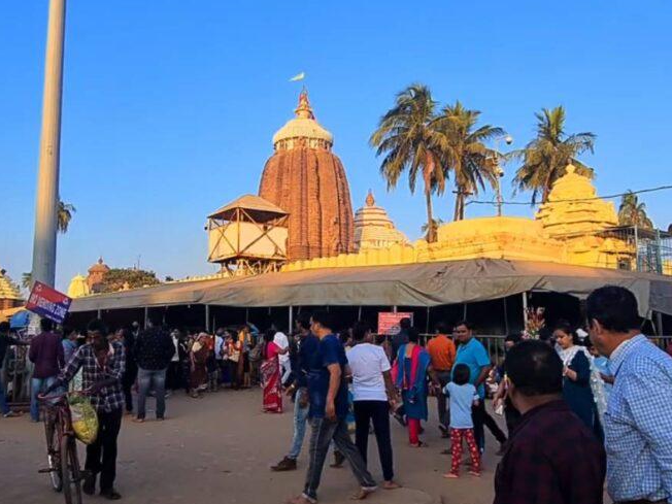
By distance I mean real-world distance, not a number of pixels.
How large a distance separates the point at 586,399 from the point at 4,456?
711cm

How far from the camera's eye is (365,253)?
24981 mm

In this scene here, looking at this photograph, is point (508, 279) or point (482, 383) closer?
point (482, 383)

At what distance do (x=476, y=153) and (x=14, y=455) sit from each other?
24.0 meters

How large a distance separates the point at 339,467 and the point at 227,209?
2282 cm

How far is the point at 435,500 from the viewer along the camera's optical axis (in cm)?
614

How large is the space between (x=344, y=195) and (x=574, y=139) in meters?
20.1

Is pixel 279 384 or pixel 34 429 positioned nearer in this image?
pixel 34 429

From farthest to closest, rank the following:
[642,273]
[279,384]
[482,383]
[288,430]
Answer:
[642,273] > [279,384] > [288,430] > [482,383]

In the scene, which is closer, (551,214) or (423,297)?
(423,297)

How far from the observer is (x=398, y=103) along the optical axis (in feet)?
97.2

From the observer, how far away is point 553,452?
7.18 ft

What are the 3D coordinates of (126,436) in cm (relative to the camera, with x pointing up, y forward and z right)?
(-274, 985, -311)

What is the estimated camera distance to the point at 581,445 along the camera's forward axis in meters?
2.21

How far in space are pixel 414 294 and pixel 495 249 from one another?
21.1 feet

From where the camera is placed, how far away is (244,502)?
6.14m

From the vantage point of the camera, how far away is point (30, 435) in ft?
32.8

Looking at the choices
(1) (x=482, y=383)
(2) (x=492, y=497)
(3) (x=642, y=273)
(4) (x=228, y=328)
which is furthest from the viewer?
(4) (x=228, y=328)

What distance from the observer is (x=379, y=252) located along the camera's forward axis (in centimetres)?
2404

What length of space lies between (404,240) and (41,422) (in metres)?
47.4

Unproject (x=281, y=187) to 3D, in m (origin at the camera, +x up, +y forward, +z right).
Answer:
(4.88, 48.91, -4.04)

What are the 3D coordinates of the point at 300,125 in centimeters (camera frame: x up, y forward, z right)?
(1025, 5248, -285)

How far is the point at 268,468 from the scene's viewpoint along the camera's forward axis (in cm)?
756
